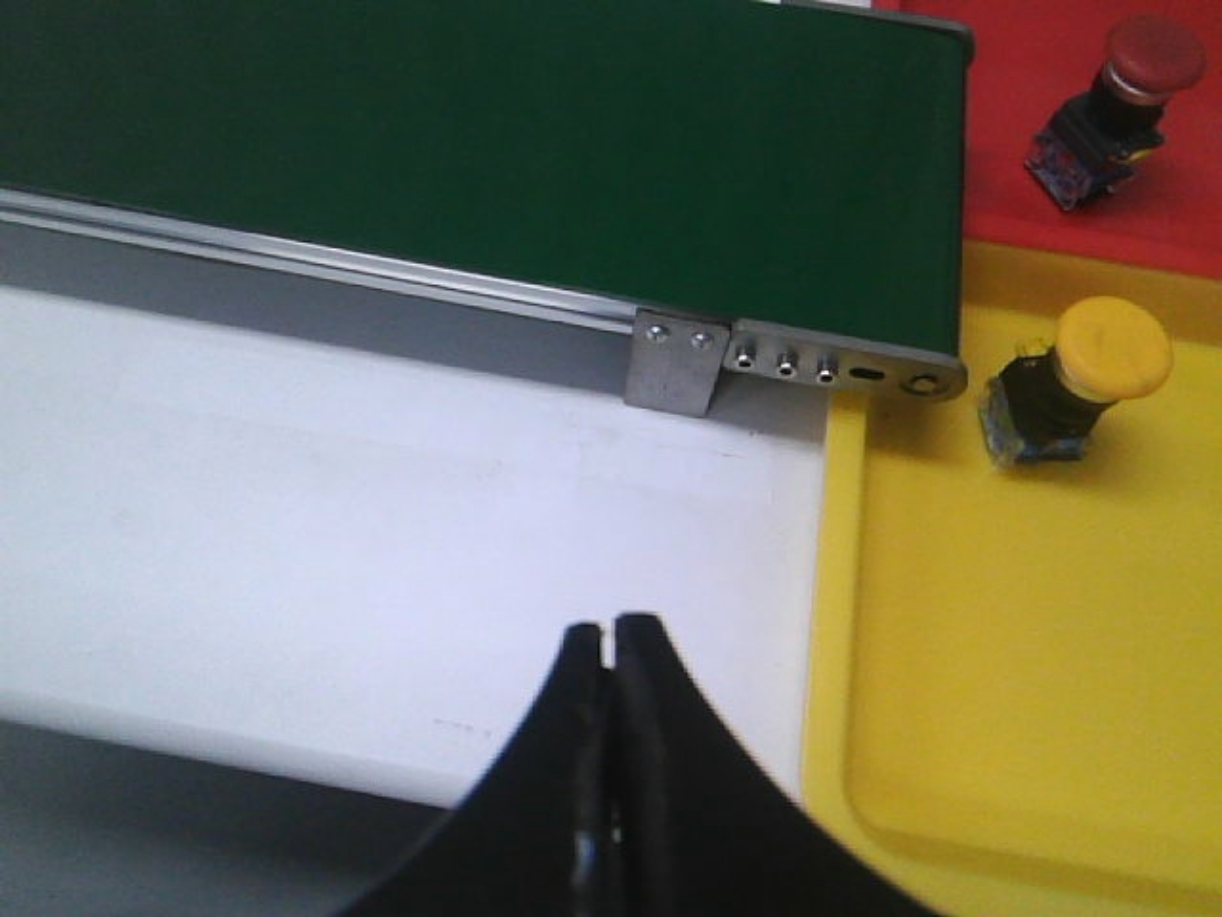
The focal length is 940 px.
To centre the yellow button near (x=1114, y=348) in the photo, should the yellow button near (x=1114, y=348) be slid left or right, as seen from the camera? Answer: Left.
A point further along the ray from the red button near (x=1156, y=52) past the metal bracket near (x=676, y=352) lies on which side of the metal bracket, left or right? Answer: Left.
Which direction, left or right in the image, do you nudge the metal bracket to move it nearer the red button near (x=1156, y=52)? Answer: Right.
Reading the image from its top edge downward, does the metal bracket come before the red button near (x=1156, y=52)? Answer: No.
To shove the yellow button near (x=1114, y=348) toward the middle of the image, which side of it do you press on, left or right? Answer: Right.
